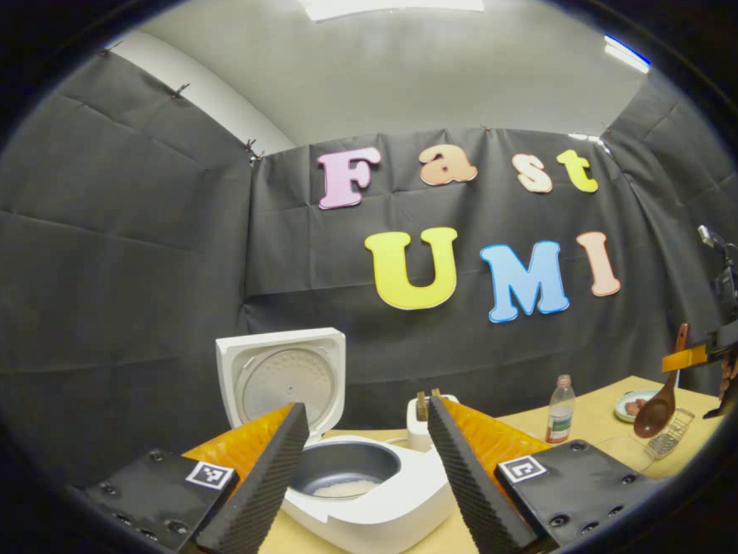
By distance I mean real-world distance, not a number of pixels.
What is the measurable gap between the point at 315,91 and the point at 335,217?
198.8 centimetres

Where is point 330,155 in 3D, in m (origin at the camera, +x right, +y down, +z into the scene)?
(-0.183, -0.679, 1.186)

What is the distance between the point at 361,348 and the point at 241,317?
547 millimetres

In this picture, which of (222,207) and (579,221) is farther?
(222,207)

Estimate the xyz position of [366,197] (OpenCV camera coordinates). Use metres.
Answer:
(-0.011, -0.378, 1.080)

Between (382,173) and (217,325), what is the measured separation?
0.990 m

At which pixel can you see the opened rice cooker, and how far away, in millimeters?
[360, 483], 422 millimeters

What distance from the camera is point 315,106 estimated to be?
217.5 cm

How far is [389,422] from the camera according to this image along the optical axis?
0.871m

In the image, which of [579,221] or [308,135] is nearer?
[579,221]

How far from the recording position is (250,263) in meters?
1.108

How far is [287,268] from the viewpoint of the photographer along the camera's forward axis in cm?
106.7

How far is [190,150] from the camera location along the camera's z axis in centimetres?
81.5

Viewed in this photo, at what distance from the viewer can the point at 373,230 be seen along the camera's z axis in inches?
40.97

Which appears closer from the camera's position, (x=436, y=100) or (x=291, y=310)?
(x=291, y=310)

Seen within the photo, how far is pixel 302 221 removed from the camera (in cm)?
111.4

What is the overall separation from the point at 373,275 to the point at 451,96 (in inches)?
90.03

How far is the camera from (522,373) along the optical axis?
2.604 ft
